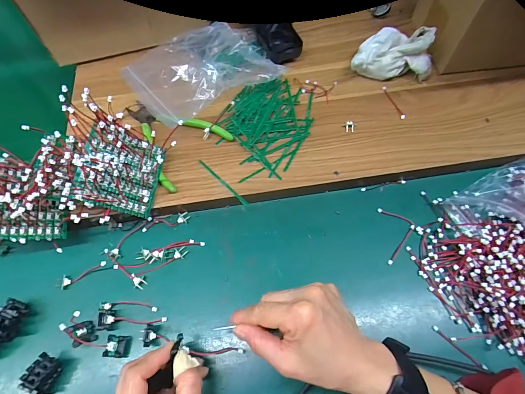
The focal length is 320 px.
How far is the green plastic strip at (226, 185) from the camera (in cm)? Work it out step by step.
Endpoints: (200, 160), (247, 205)
Real size: about 7.9 cm
Apparent size = sqrt((247 - 200)^2 + (205 - 160)^2) = 65 px
Depth = focal length * real size / apparent size = 320 * 7.9 / 65 = 38.9 cm
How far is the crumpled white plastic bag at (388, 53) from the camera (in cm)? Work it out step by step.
Endpoints: (350, 61), (431, 61)
Real size: about 11.0 cm
Apparent size = 431 - 350 = 81 px
Depth = focal length * real size / apparent size = 320 * 11.0 / 81 = 43.5 cm
